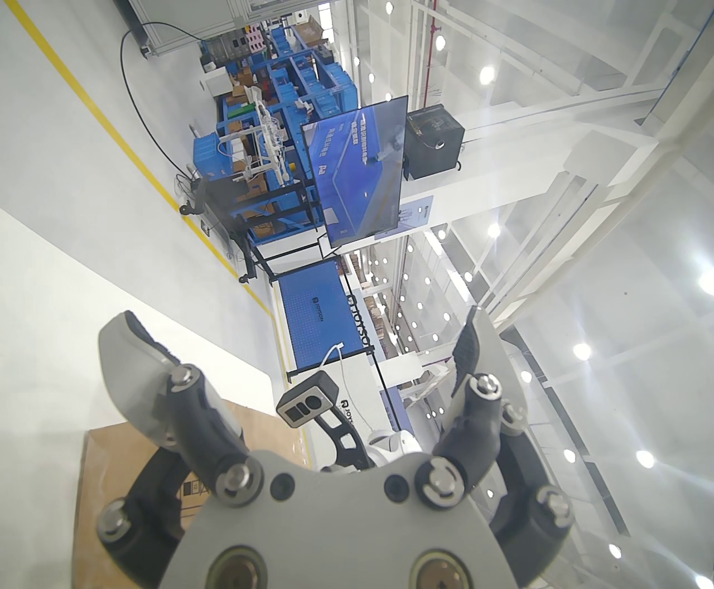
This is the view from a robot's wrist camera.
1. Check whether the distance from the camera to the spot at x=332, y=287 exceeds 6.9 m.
nope
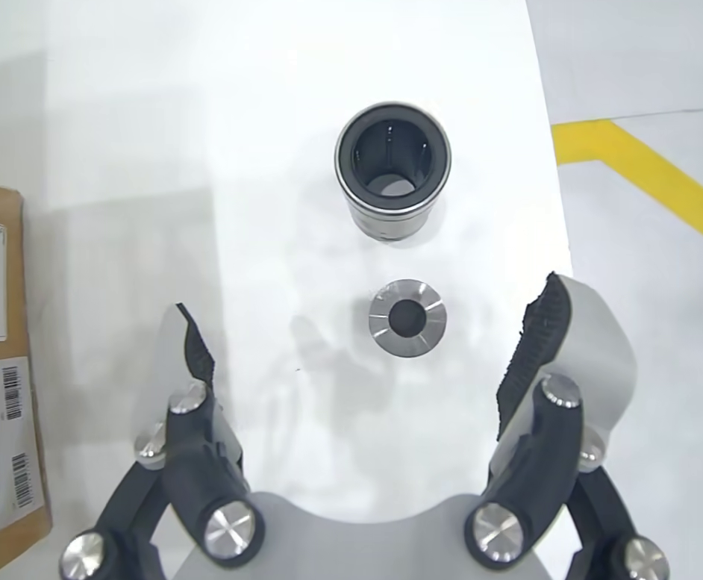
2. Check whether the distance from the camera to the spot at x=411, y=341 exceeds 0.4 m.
nope
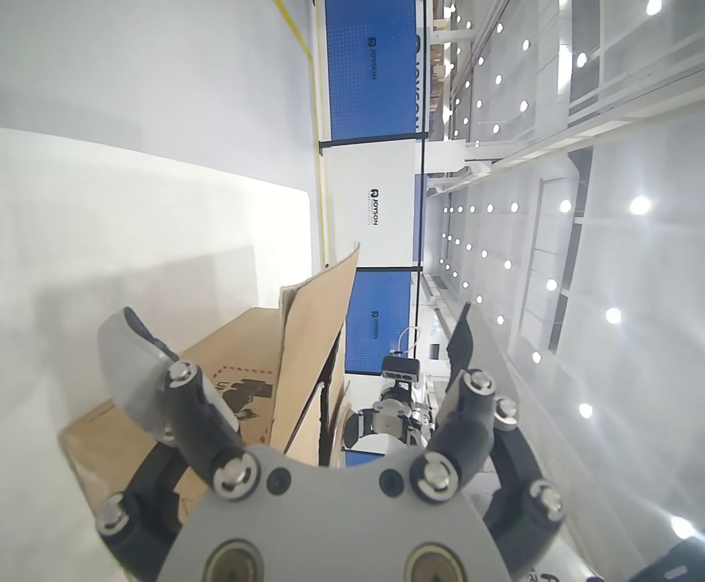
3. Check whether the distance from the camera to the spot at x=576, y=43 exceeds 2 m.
yep
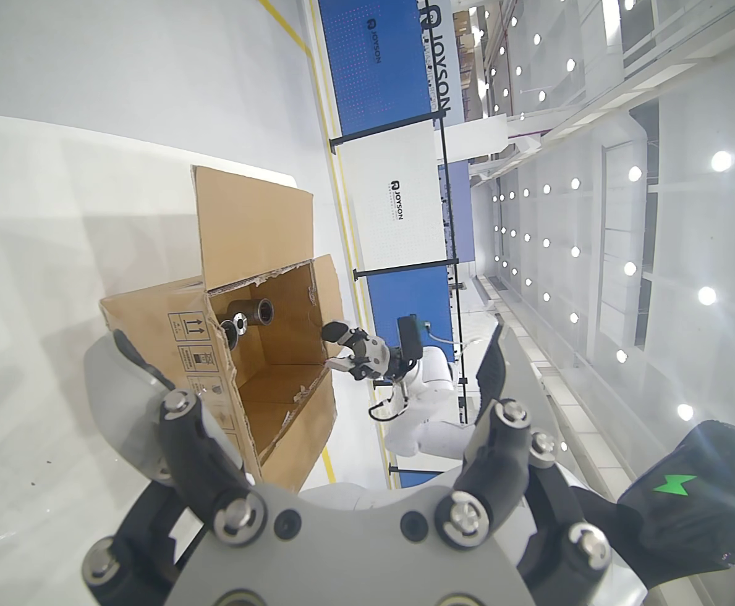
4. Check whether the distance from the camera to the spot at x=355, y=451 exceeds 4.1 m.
nope
